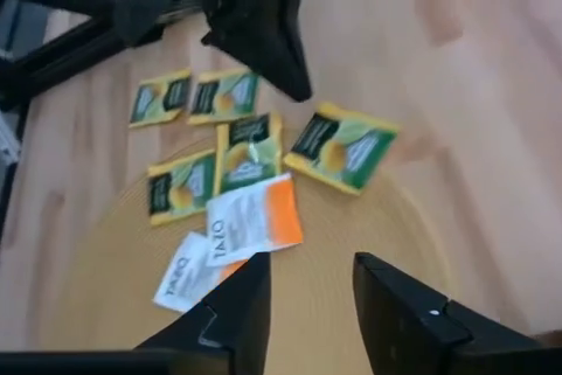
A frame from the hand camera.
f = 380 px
the yellow tea sachet at (x=344, y=144) approach depth from the jaw tips ... 215 millimetres
the yellow tea sachet at (x=344, y=144) horizontal offset from tool tip ... right 39 millimetres
